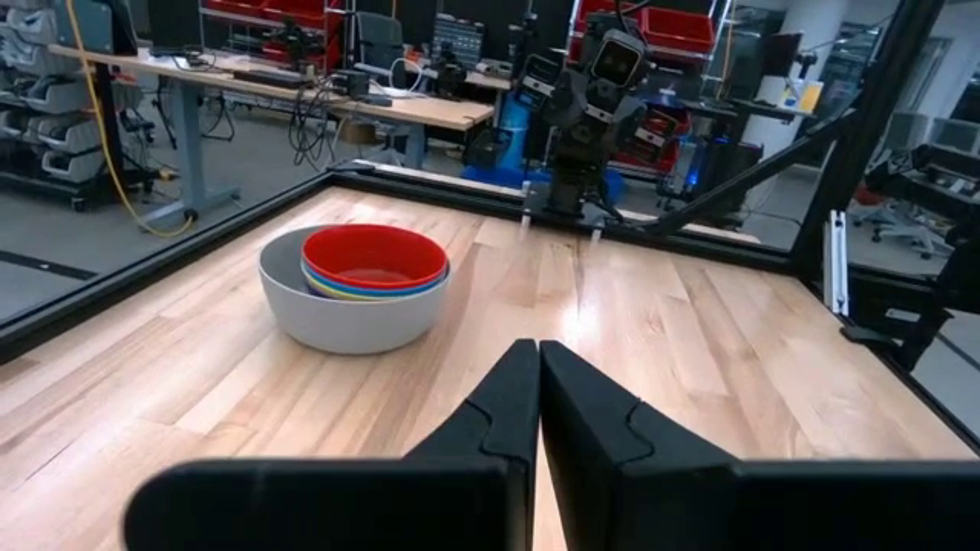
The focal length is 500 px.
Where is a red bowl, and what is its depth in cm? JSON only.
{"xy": [365, 254], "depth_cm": 46.7}
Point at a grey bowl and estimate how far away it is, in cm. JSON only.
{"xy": [339, 326], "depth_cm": 36.8}
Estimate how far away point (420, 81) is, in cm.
258.5
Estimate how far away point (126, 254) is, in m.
2.173
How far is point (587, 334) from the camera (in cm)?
48.6
